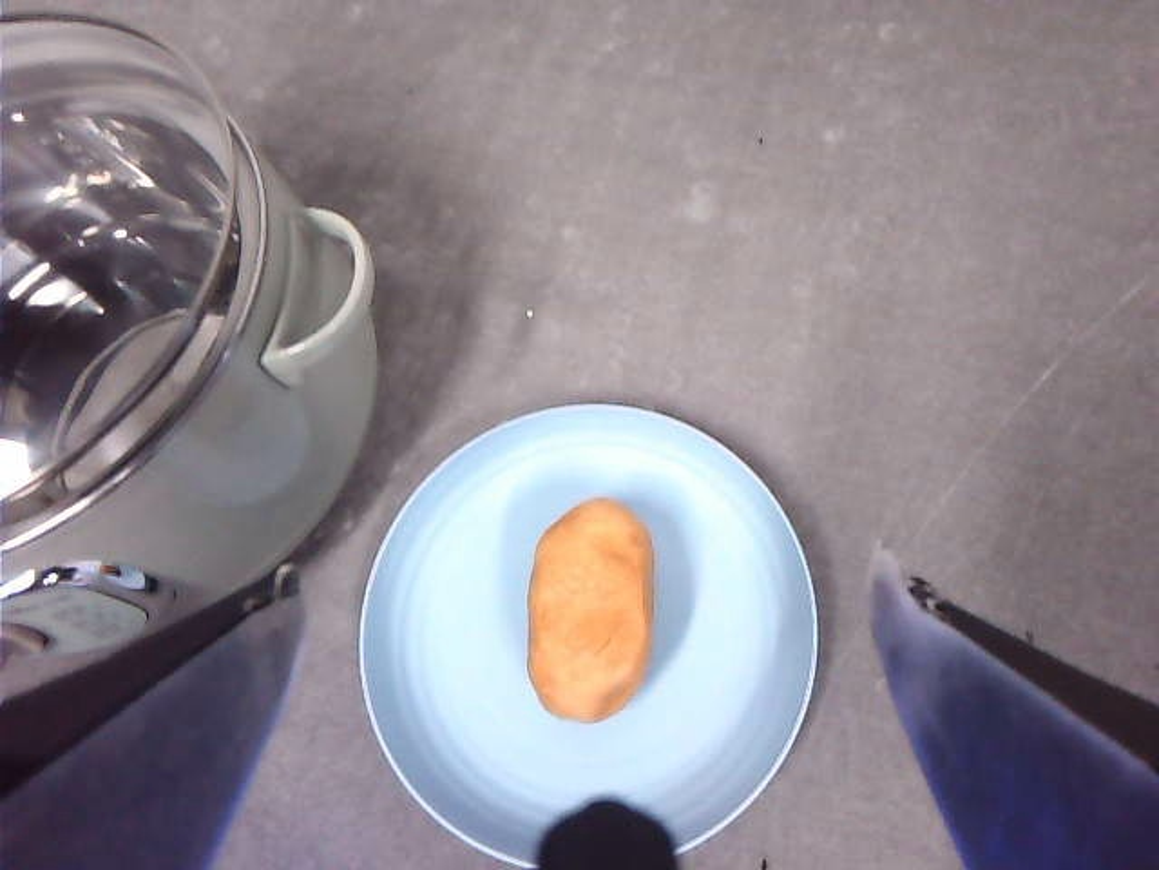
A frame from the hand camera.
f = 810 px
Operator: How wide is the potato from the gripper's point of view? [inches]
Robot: 1.9 inches or so.
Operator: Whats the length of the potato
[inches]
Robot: About 3.5 inches.
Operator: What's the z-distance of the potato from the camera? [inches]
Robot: Its depth is about 12.8 inches.
